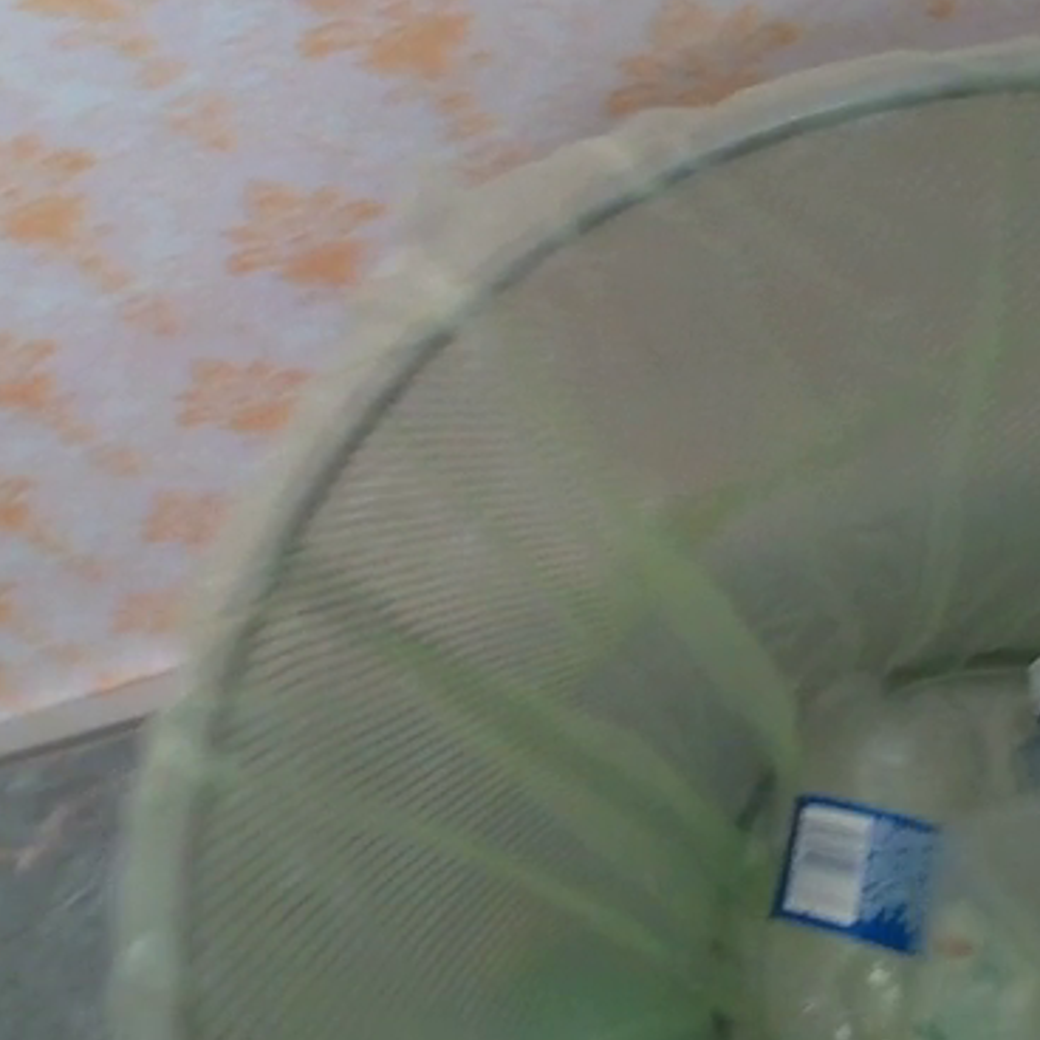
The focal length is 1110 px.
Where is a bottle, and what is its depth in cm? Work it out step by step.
Pixel: (894, 761)
Opposite edges: (778, 878), (925, 908)
Span in pixels = √((925 - 778)² + (908 - 878)²) = 150 px
Actual span ≈ 4.6 cm
Distance from the camera = focal length · actual span / span in pixels = 1110 · 4.6 / 150 = 34.0 cm
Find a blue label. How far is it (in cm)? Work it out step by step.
Pixel: (857, 874)
Opposite edges: (786, 858), (930, 888)
Span in pixels = √((930 - 786)² + (888 - 858)²) = 147 px
Actual span ≈ 4.5 cm
Distance from the camera = focal length · actual span / span in pixels = 1110 · 4.5 / 147 = 34.0 cm
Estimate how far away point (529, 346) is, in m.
0.24
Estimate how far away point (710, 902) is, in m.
0.39
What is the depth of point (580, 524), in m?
0.28
